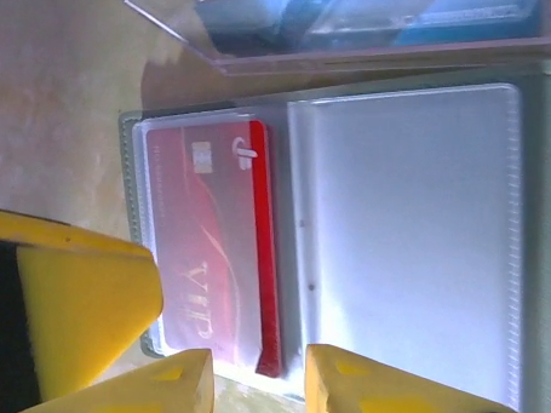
> How far is the red card near (211, 244) displaced sideways from the gripper fingers in mm? Roughly is fine.
16 mm left to line up with the red card near (211, 244).
> Would moving the gripper 100 mm in its pointing direction leave it still before the red card near (211, 244)? Yes or no?
no
